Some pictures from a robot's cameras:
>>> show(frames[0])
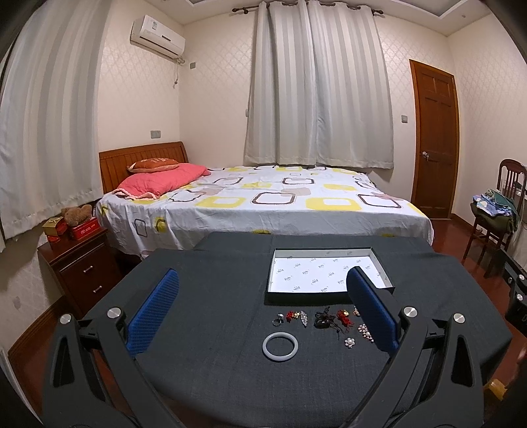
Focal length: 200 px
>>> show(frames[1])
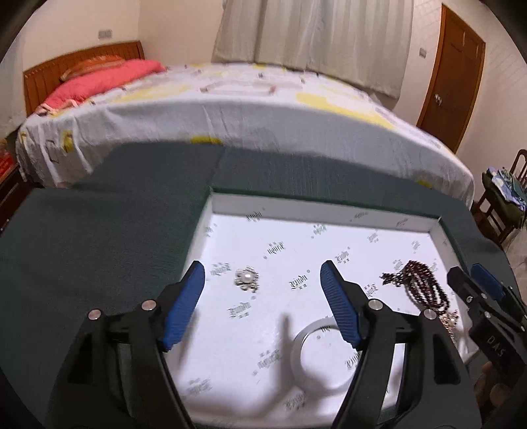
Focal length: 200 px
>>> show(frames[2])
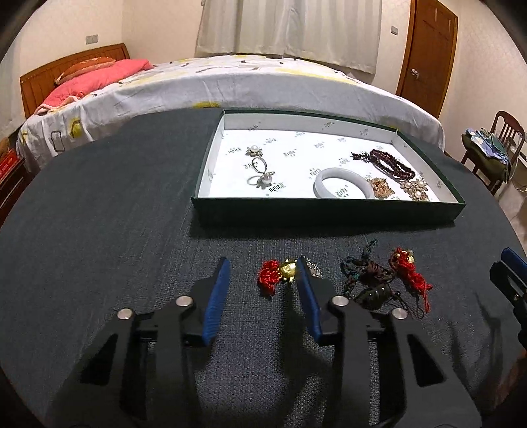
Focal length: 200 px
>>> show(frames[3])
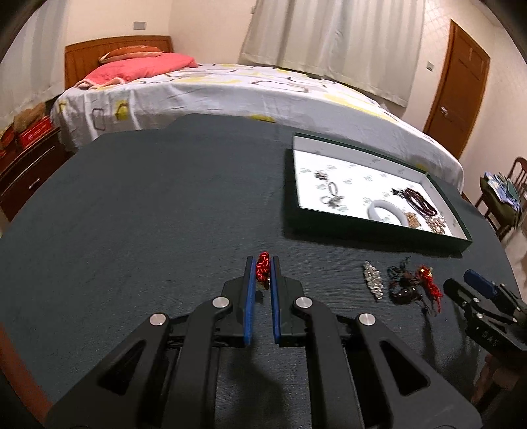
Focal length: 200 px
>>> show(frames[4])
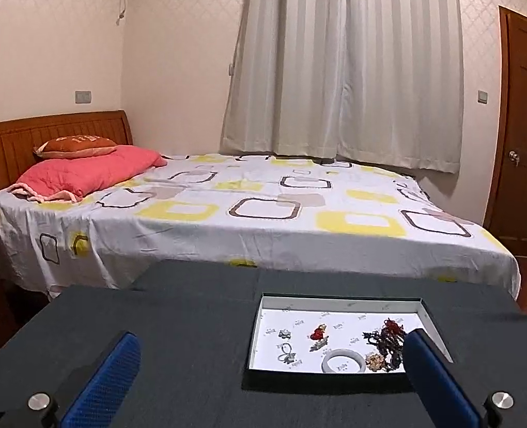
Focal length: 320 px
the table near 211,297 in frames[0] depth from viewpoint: 0.483 metres
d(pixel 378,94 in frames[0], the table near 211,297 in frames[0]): 2.399 metres
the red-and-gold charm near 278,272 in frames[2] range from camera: 0.137 metres
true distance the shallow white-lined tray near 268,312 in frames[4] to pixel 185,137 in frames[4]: 1.988 metres
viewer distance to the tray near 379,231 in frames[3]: 0.202 metres
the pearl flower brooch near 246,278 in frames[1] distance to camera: 0.176 metres
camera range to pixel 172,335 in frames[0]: 0.354 metres
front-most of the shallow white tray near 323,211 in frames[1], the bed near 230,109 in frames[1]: The shallow white tray
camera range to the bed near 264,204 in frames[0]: 0.983 metres
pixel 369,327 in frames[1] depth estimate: 0.063 metres
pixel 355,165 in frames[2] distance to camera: 0.256 metres
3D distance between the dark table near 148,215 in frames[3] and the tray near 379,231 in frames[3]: 0.263 metres
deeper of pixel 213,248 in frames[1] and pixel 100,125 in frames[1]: Pixel 100,125 in frames[1]
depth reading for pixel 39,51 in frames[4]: 1.329 metres
